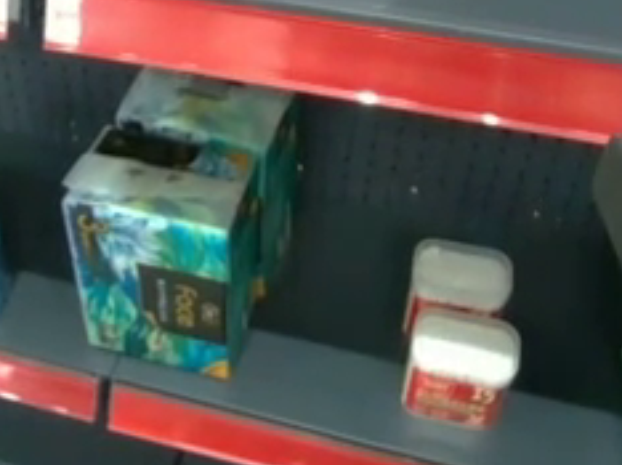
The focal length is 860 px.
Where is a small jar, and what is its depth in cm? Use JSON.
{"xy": [461, 368], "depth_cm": 67.5}
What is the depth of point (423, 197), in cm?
83.6
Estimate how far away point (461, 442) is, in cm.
69.9
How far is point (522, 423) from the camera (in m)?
0.714
